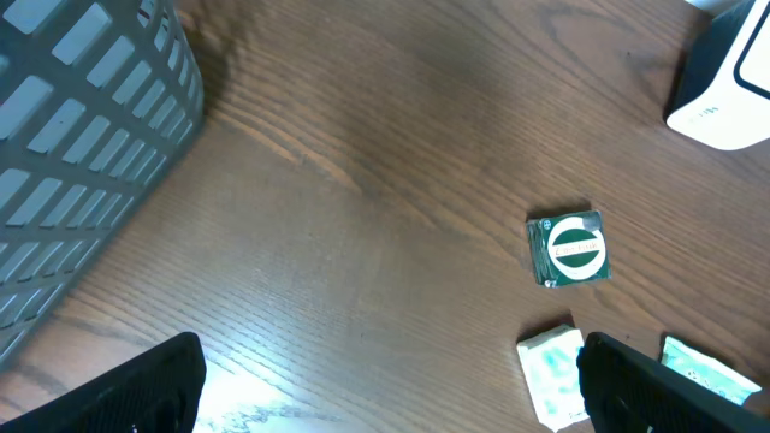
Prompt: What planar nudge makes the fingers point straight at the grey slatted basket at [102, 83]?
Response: Left by 5.0 inches; up by 2.0 inches

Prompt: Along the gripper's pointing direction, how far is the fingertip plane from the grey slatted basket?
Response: 4.4 inches

